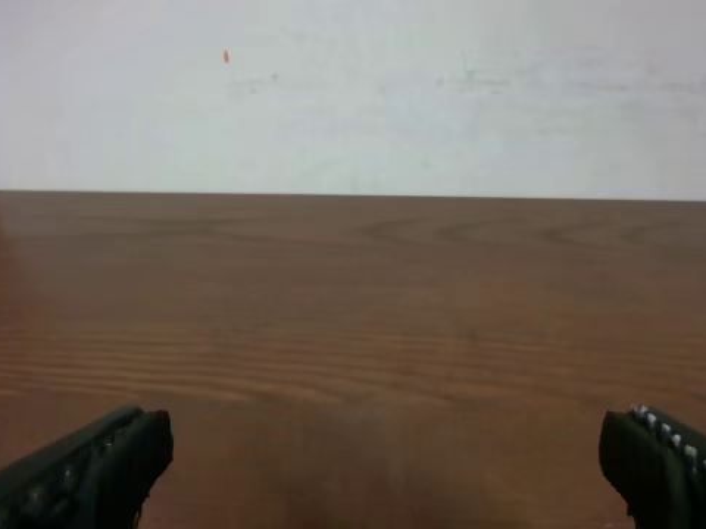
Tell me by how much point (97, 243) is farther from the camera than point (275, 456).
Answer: 9.4 inches.
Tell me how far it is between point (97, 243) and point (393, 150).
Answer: 13.7 inches.
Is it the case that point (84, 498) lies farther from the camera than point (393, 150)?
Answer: No.
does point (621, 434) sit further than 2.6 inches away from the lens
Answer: Yes.
